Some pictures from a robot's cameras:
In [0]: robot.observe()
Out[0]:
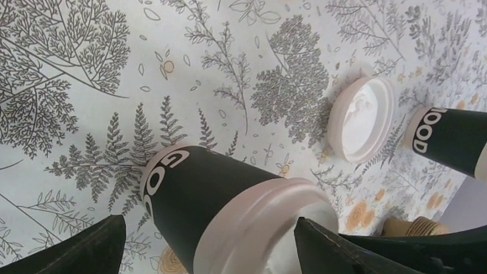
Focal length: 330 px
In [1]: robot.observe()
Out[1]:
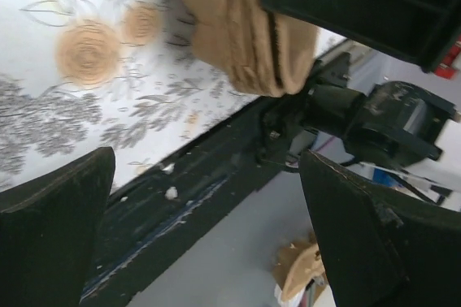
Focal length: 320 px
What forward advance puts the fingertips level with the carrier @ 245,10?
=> Around 7.3 cm.
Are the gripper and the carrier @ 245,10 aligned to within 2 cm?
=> No.
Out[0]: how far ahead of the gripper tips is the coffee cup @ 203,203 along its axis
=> Around 1.9 cm.
